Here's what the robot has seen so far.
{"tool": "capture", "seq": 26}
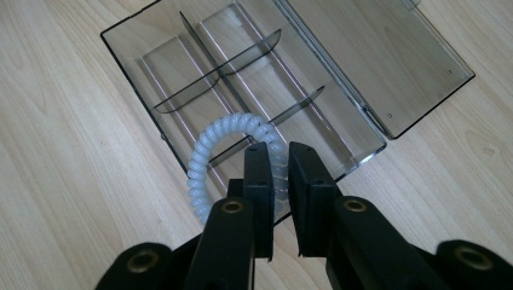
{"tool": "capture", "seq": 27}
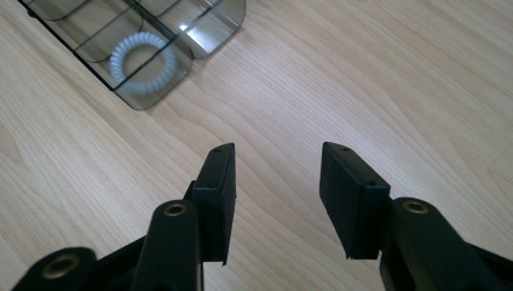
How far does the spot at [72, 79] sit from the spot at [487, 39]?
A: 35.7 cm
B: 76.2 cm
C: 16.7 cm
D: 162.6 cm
A
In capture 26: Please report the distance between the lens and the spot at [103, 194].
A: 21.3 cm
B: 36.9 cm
A
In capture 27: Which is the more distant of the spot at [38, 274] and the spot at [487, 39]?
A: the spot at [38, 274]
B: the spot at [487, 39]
B
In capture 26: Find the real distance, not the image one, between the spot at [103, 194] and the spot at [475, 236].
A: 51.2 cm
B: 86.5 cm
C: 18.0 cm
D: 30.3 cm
D
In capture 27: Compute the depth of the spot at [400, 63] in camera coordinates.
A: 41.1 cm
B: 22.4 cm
B
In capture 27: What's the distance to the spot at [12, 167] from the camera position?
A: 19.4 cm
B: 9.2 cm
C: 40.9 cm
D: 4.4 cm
A
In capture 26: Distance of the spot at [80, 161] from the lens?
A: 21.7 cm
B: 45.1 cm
A
